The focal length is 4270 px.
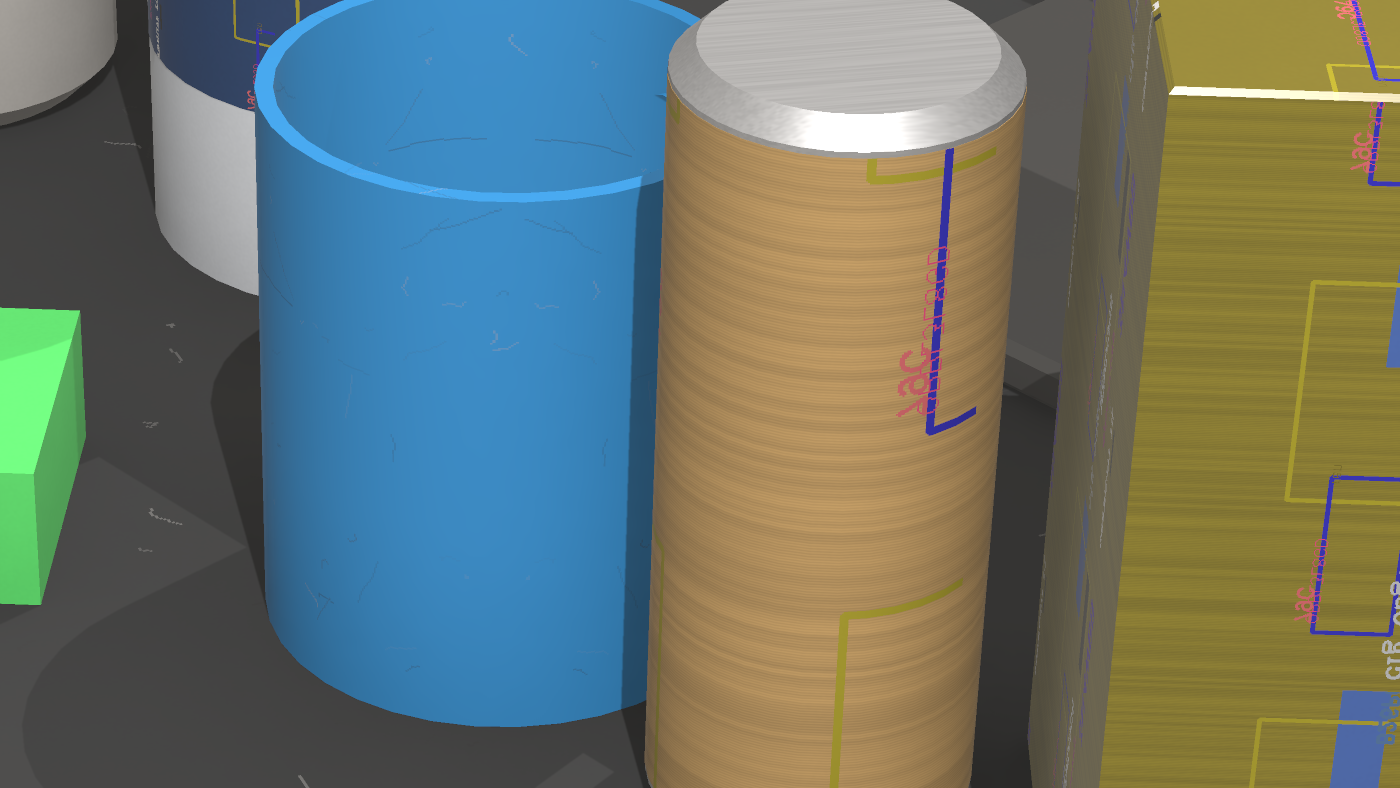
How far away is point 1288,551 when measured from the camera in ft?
1.882

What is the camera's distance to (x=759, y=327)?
2.049ft

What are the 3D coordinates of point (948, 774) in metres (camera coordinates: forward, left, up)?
(0.675, -0.039, -0.060)

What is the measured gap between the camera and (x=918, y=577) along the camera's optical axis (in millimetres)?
648

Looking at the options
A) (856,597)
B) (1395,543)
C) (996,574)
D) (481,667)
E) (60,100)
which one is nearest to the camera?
(1395,543)

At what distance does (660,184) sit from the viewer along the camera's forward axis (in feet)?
2.181

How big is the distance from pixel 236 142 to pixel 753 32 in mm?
208

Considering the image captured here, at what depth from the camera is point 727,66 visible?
62.0 centimetres

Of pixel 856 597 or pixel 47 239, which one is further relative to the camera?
pixel 47 239

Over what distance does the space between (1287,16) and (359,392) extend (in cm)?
18.7

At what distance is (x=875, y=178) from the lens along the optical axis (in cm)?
60.9

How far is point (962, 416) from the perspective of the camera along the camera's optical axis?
0.639 meters

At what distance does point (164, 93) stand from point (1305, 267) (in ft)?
1.095

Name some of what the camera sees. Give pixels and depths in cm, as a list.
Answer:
- can (828,391): 62.7 cm

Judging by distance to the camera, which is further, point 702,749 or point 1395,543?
point 702,749

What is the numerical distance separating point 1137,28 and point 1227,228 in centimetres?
4.1

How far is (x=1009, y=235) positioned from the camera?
24.94 inches

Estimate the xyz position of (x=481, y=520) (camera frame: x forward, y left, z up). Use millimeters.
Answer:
(686, 35, -20)
